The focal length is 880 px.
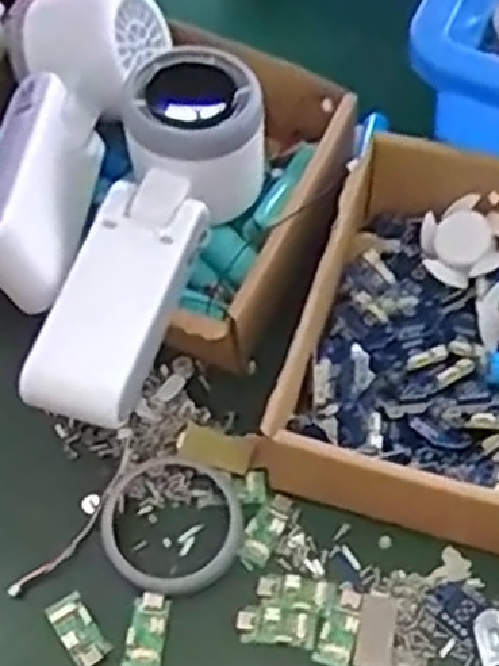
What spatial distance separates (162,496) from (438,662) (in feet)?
0.455

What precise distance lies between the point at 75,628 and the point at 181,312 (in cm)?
13.9

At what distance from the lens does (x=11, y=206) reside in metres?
0.370

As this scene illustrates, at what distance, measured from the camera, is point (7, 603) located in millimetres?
363

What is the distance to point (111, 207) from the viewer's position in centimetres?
38.2

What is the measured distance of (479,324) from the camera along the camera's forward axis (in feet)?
1.349

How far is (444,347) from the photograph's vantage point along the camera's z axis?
1.333ft

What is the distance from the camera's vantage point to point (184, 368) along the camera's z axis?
0.421 meters

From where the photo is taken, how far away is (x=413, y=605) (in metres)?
0.354

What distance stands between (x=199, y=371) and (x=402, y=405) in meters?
0.098

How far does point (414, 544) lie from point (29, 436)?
17.9cm

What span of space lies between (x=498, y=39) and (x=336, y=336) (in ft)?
0.746

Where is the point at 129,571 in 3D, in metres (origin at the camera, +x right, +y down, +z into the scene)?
(-0.050, 0.099, 0.363)

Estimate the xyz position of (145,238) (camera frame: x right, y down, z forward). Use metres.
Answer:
(-0.041, -0.037, 0.374)

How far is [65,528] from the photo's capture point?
380mm

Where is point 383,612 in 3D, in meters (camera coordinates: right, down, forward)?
(0.055, 0.116, 0.352)

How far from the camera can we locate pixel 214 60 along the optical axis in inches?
16.12

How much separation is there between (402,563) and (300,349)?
10.1 centimetres
